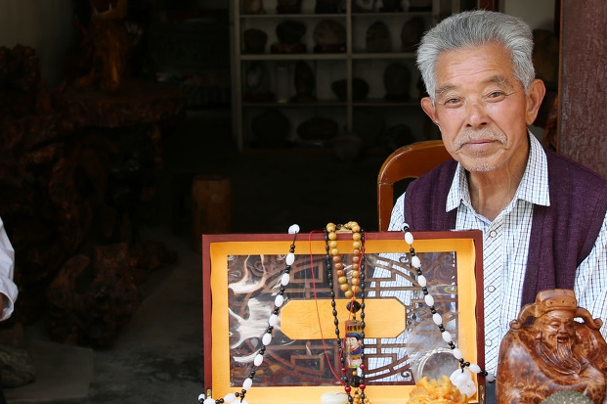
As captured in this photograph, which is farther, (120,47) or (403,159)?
(120,47)

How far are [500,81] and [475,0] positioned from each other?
457cm

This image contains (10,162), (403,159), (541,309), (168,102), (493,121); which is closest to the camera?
(541,309)

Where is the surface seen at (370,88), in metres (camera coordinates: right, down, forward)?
(0.64, -1.09, 7.91)

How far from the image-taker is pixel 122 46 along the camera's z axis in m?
5.07

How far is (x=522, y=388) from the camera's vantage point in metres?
1.19

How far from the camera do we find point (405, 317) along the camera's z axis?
1278mm

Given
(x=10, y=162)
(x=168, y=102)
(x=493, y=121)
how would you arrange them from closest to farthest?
(x=493, y=121), (x=10, y=162), (x=168, y=102)

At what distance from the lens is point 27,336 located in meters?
3.87

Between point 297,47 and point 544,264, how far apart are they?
19.6ft

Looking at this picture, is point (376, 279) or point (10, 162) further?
point (10, 162)

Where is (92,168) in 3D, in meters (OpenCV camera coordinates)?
(-1.16, -0.18, 4.56)

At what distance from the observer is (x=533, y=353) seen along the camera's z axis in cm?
119

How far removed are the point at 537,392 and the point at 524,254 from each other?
0.60 meters

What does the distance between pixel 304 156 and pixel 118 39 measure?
283cm

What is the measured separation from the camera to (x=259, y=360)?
1.24 metres

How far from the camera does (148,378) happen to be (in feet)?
11.6

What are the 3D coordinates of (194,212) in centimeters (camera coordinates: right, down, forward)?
(-67, 6, 513)

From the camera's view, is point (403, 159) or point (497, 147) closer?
point (497, 147)

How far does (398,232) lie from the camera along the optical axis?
126 centimetres

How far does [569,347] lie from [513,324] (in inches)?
3.5

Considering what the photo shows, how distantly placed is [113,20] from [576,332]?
444 cm

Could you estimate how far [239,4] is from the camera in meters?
7.44
